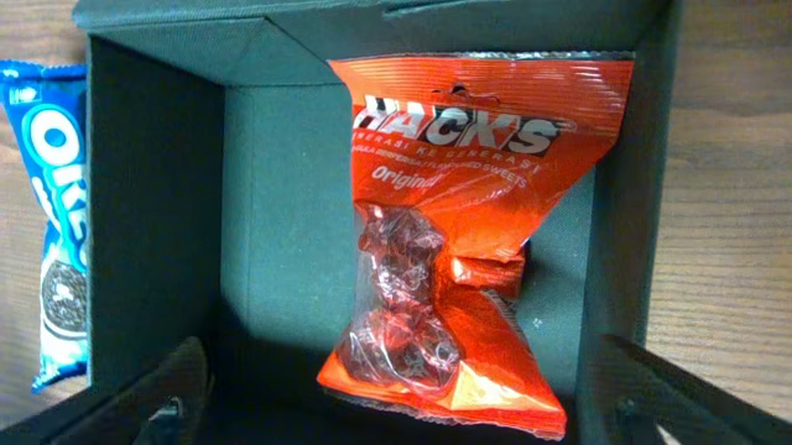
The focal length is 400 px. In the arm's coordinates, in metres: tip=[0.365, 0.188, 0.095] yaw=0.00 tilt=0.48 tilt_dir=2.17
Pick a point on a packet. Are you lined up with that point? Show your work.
Packet: at (458, 247)
Where the gripper would land: (433, 313)
Error right in the picture ≈ 0.008 m
Error up in the picture ≈ 0.023 m
Picture right, in the arm's axes = (cos(yaw), sin(yaw)) = (cos(0.00), sin(0.00)) = (1.000, 0.000)
Picture up, in the arm's axes = (-sin(yaw), cos(yaw)) = (0.000, 1.000)
Move = error right × picture right + error up × picture up = 0.008 × (1.000, 0.000) + 0.023 × (0.000, 1.000) = (0.008, 0.023) m
Goal = tip + move = (0.365, 0.188) + (0.008, 0.023) = (0.373, 0.211) m
Length of the move = √(0.008² + 0.023²) = 0.024 m
Lined up (within 0.02 m)? 0.024 ≥ 0.02, so no
